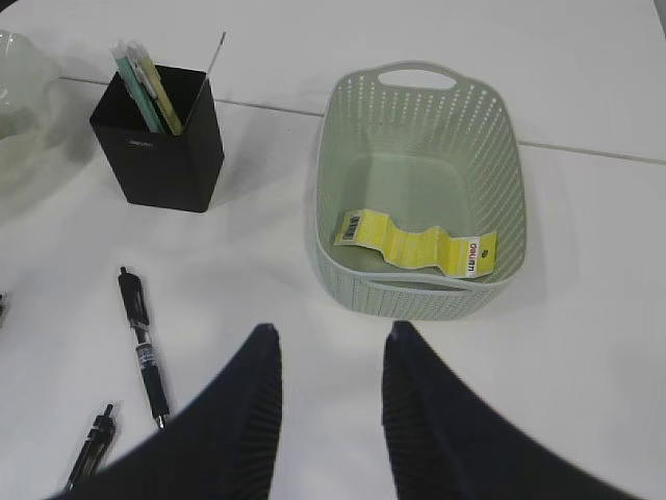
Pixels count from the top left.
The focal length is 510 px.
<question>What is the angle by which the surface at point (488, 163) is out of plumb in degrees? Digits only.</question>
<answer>9</answer>
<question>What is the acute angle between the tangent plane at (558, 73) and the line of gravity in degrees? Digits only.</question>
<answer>90</answer>
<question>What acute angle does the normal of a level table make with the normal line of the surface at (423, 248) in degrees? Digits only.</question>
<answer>35</answer>
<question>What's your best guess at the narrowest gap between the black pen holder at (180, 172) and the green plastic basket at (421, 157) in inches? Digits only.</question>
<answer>4</answer>
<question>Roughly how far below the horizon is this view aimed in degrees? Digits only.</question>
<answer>59</answer>
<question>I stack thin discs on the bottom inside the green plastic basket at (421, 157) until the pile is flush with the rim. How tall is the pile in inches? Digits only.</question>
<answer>3</answer>
